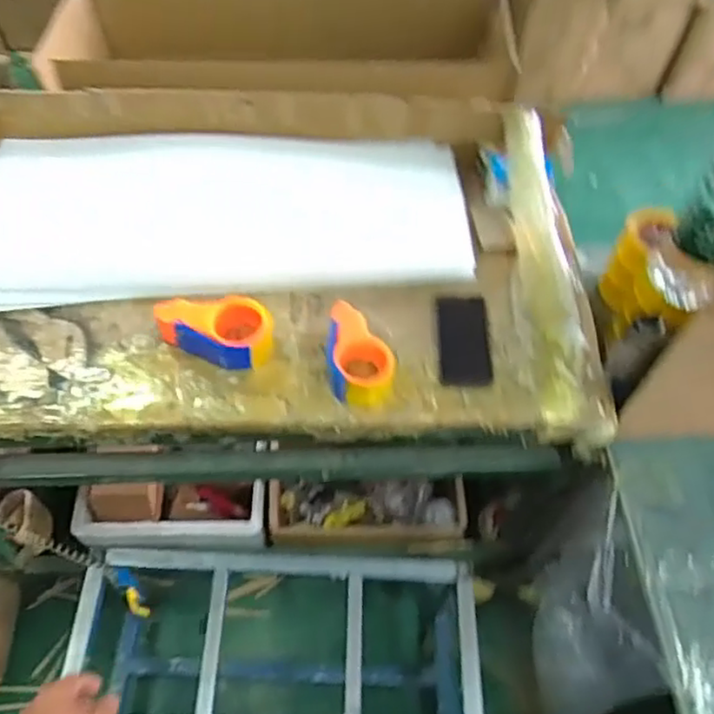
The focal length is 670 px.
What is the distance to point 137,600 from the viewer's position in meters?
1.294

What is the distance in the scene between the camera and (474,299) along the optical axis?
107.3 cm

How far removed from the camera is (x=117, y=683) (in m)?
1.302

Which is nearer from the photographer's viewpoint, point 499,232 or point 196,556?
point 499,232

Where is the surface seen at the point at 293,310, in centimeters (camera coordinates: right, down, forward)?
(-9.7, -7.1, 102.2)

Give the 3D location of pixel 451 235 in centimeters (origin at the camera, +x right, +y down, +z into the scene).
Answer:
(15.3, -19.6, 109.1)

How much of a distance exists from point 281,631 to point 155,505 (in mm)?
391

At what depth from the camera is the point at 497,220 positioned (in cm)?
112.7

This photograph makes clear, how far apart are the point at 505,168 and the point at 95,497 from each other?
1059mm

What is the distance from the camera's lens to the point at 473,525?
57.96 inches

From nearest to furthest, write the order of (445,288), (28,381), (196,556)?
(28,381)
(445,288)
(196,556)

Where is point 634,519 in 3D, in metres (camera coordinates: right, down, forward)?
(0.396, 0.232, 0.960)

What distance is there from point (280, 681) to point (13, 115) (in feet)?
3.817

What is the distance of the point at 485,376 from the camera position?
1.013m

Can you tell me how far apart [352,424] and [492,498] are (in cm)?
62.9

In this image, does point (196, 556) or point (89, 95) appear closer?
point (89, 95)

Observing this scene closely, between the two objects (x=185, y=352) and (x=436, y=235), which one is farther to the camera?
(x=436, y=235)

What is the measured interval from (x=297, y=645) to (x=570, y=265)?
0.984 m

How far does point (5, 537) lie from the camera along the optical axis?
4.393 ft

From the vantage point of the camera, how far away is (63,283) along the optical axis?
103.6cm

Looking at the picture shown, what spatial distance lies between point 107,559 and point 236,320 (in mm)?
563

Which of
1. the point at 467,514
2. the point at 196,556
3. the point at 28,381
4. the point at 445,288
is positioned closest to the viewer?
the point at 28,381

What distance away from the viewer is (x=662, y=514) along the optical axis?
1006mm
